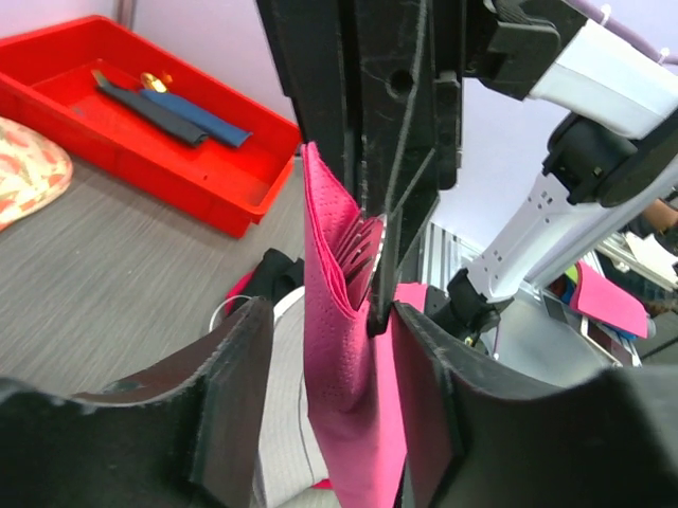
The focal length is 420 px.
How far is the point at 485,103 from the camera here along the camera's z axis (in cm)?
76.1

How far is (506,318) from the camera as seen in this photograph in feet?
2.667

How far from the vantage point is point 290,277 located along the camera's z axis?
1.868ft

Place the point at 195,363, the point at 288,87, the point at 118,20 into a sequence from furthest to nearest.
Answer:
1. the point at 118,20
2. the point at 288,87
3. the point at 195,363

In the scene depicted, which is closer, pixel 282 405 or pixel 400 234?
pixel 400 234

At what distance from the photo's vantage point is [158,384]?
7.3 cm

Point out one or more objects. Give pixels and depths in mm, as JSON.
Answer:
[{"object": "hanging napkin", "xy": [344, 349], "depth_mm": 110}]

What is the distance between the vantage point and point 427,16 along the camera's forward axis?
0.134 meters

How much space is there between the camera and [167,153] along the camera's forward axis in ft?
2.253

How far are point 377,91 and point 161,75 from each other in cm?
77.8

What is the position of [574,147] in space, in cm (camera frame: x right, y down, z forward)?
(24.0, -11.1, 42.2)

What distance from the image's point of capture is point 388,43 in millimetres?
127

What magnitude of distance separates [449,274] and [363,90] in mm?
742

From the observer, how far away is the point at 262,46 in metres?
0.771

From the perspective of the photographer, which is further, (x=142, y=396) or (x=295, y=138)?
(x=295, y=138)

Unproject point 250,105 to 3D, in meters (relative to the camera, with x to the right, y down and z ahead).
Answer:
(-0.167, -0.282, 0.773)

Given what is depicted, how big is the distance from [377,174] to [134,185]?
1.898 feet

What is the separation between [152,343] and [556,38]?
469 millimetres
